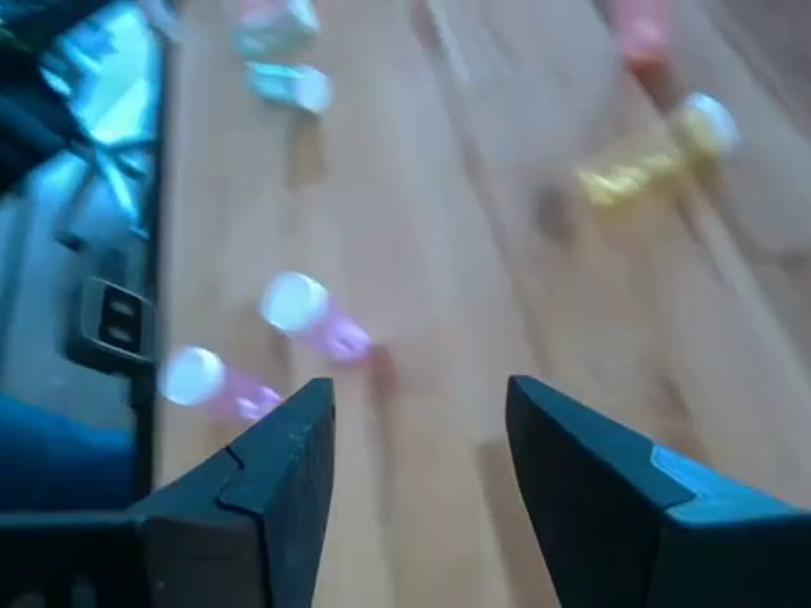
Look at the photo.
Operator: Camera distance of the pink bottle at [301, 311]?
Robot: The estimated depth of the pink bottle at [301, 311] from the camera is 23.6 centimeters.
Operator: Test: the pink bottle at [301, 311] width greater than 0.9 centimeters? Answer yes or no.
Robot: Yes.
